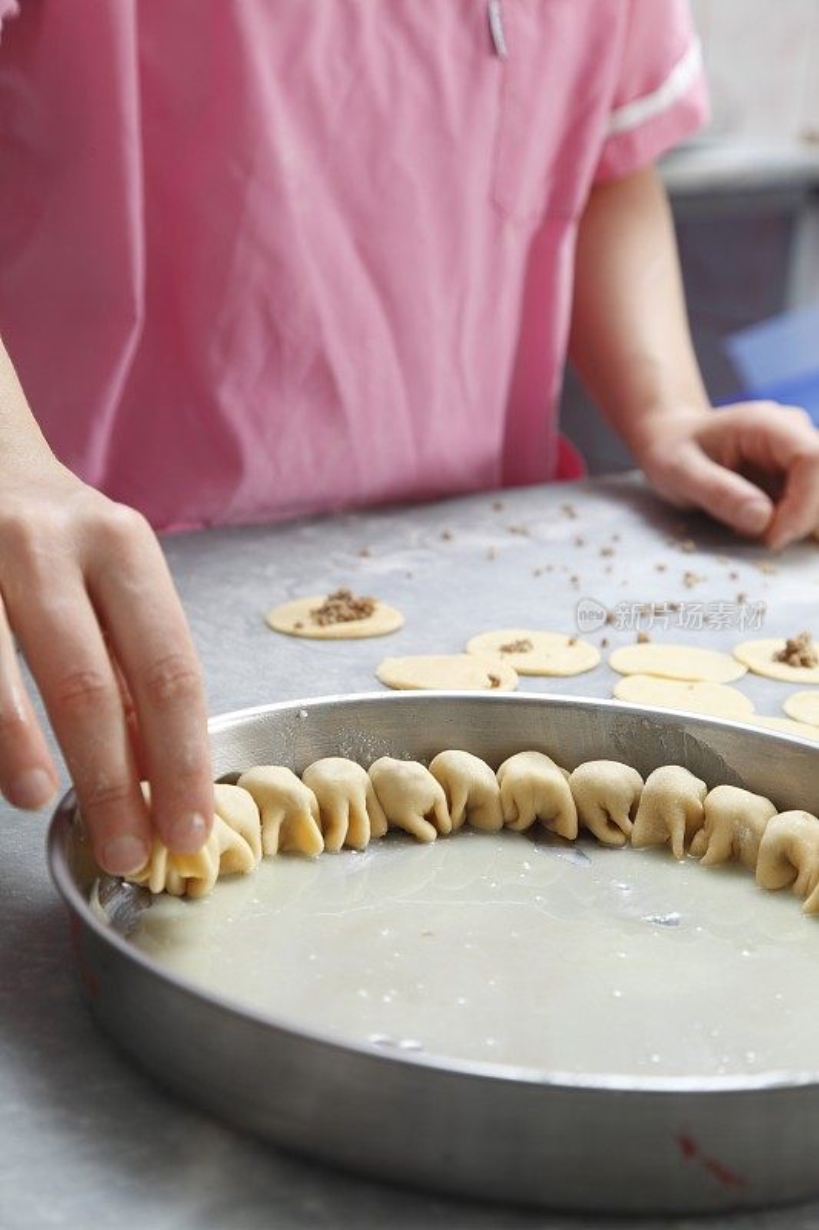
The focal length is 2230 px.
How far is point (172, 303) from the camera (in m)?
1.267
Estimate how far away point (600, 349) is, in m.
1.507
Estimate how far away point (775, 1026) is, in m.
0.831
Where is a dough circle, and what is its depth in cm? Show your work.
Pixel: (676, 663)
Endpoints: (610, 657), (744, 669)
Apparent size = √((744 - 610)² + (669 - 657)²) = 135 px
Physical size ≈ 7.0 cm
Distance = focal length · physical size / apparent size = 2230 · 7.0 / 135 = 115.6 cm
